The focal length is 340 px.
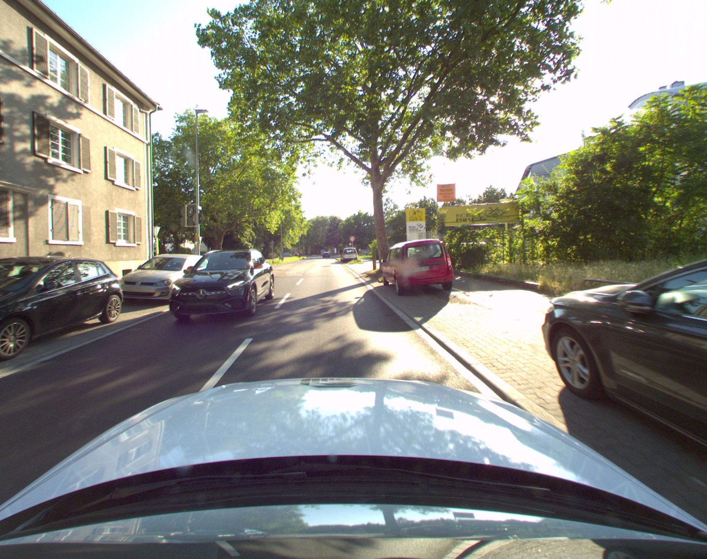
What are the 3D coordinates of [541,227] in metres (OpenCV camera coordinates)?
(8.75, -2.47, 16.74)

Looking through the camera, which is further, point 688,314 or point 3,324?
point 3,324

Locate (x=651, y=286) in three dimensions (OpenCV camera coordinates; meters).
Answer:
(2.19, 0.04, 2.76)

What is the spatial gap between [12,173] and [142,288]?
5.68 m

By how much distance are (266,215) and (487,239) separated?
35793 millimetres

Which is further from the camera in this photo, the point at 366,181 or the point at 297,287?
the point at 366,181

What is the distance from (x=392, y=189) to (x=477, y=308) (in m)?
16.1

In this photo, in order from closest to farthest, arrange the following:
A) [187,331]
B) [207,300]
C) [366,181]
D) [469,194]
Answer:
[187,331] < [207,300] < [366,181] < [469,194]

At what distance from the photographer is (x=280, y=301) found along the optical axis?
32.1 ft

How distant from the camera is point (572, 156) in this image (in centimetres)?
1574

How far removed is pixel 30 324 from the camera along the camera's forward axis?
5.09 meters

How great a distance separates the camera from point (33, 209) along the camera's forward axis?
10.3 metres

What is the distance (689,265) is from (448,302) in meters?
6.67

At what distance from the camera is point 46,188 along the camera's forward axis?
10.7 meters

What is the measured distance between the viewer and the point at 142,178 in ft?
55.0

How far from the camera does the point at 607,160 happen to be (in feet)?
50.4

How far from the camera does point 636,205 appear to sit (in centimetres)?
1472

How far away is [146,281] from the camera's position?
921 centimetres

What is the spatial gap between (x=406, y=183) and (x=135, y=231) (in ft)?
54.7

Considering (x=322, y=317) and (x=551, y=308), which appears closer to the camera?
(x=551, y=308)

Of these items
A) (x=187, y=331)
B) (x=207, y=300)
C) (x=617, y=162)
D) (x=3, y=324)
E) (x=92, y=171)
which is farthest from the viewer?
(x=617, y=162)

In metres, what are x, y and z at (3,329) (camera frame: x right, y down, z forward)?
(-5.20, 0.75, 4.67)

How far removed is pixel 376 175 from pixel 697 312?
1554cm
